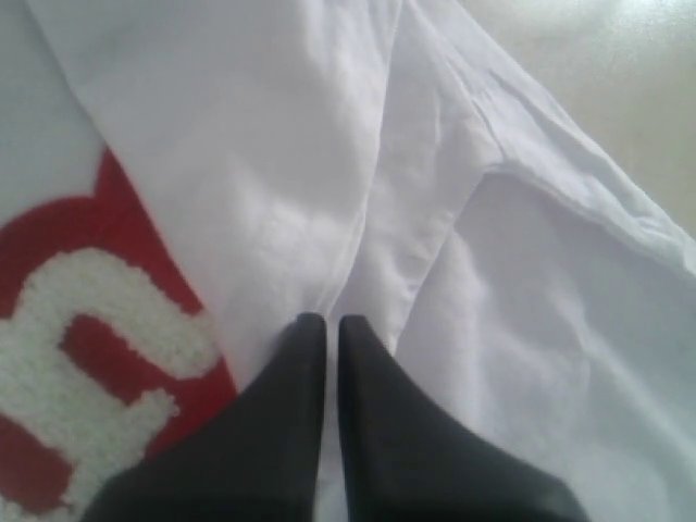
Prompt: Which is farther away in this picture, the spot at (148, 464) or the spot at (34, 111)?
Response: spot at (34, 111)

Prompt: What is the depth value of the spot at (52, 382)? Give it in inches. Just the number.
Response: 4

Prompt: Please tell me the depth of the spot at (473, 111) as seen from the camera. Give it in inches. Just the number.
Response: 7

Prompt: Please compute the straight-line distance between the spot at (256, 443) and the spot at (52, 382). Give it in inches. Just the number.
Response: 3

Prompt: Tell me the distance between the camera and the spot at (338, 152). Give it in inches. Just the number.
Response: 6

Prompt: Distance between the spot at (359, 454) and the spot at (338, 152) please
Give it in inches. Just the number.
Response: 4

Prompt: What's the as-the-crow-flies distance from the spot at (148, 464) to the spot at (34, 111)? Give it in inches. Just the number.
Response: 4

Prompt: depth from camera for the spot at (359, 454)
Give it in inches. Just the number.
Response: 3

